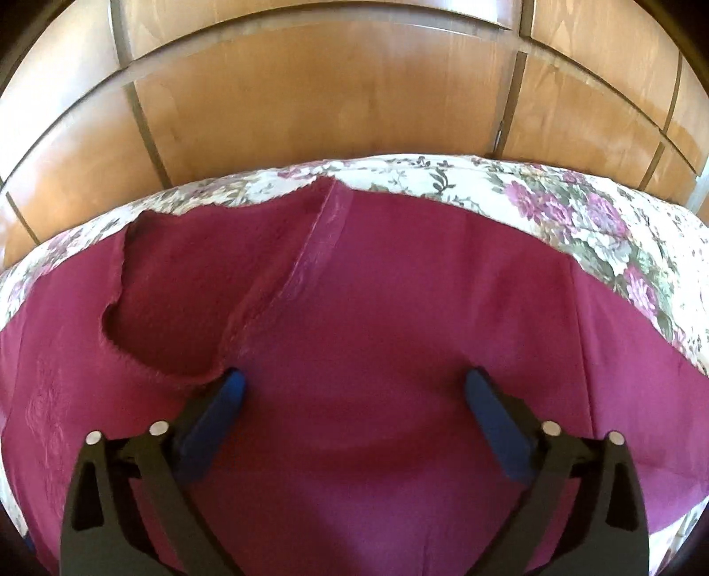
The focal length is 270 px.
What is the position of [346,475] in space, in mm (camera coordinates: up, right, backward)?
(-60, -3, -78)

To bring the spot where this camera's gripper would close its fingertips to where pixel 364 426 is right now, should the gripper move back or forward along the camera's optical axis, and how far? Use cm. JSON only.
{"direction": "back", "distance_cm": 4.2}

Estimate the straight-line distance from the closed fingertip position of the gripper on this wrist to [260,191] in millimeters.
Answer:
136

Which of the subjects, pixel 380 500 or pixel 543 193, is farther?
pixel 543 193

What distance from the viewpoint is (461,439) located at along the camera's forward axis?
82 millimetres

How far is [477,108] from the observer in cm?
19.7

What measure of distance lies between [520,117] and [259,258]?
0.946 ft

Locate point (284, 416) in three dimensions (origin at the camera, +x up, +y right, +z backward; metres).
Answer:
(-0.043, -0.025, -0.089)

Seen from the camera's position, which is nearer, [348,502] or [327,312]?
[348,502]

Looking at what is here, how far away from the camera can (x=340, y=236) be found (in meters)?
0.12

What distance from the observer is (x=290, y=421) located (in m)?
0.09

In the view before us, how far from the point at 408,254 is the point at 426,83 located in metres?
0.18

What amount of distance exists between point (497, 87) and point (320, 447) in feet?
1.00

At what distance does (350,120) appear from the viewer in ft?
0.68

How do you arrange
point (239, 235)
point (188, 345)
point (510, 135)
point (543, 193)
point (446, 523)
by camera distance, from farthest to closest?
point (510, 135) > point (543, 193) > point (239, 235) > point (188, 345) > point (446, 523)

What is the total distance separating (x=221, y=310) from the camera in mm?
109

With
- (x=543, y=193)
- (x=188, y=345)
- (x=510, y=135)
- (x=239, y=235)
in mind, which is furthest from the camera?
(x=510, y=135)

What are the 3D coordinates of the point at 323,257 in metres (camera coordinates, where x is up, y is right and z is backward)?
(0.017, -0.013, -0.114)

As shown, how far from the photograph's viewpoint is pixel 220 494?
0.07m

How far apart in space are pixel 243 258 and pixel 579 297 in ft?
0.55

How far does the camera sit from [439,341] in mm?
98

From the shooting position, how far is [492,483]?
2.86 inches

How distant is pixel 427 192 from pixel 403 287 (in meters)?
0.09

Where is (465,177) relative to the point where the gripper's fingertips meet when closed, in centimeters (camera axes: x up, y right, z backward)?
(12.6, 8.1, -4.7)

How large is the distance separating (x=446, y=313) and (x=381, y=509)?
0.255 ft

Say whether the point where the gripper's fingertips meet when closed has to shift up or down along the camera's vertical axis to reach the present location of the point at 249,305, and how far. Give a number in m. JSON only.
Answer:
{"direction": "up", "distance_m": 0.033}

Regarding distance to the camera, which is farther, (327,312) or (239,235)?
(239,235)
